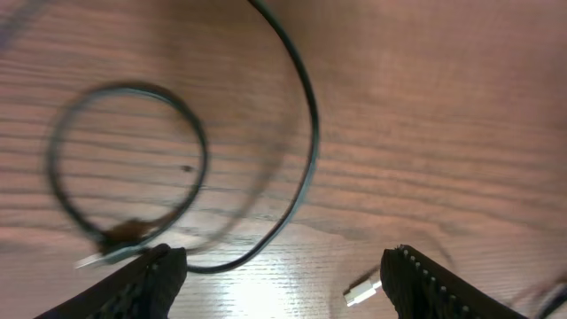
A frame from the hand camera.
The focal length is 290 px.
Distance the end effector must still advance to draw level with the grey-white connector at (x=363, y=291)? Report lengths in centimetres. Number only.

8.6

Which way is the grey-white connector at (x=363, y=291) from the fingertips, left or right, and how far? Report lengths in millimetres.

62 to the right

